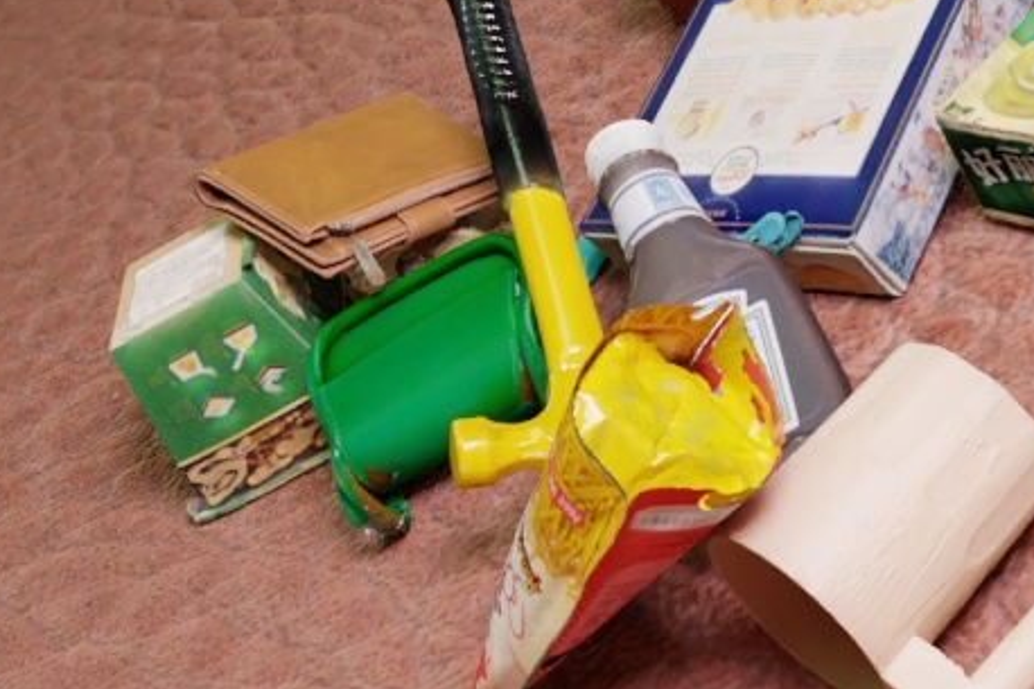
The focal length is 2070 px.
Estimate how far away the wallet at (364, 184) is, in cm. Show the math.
Edge pixels: (247, 232), (483, 141)
True span ~ 12.5 cm
Span in the image = sqrt((483 - 247)**2 + (232 - 141)**2) = 253 px
Depth = focal length * true span / span in the image = 2070 * 12.5 / 253 = 102.3 cm
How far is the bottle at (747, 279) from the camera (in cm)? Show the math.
Edge pixels: (584, 152), (833, 414)
True span ~ 15.1 cm
Span in the image = sqrt((833 - 584)**2 + (414 - 152)**2) = 361 px
Depth = focal length * true span / span in the image = 2070 * 15.1 / 361 = 86.6 cm
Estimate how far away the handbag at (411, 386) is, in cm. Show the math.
Edge pixels: (329, 454), (540, 337)
True span ~ 11.3 cm
Span in the image = sqrt((540 - 329)**2 + (454 - 337)**2) = 241 px
Depth = focal length * true span / span in the image = 2070 * 11.3 / 241 = 97.1 cm
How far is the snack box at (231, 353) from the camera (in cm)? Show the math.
Edge pixels: (170, 241), (287, 482)
True span ~ 13.7 cm
Span in the image = sqrt((287 - 170)**2 + (482 - 241)**2) = 268 px
Depth = focal length * true span / span in the image = 2070 * 13.7 / 268 = 105.8 cm
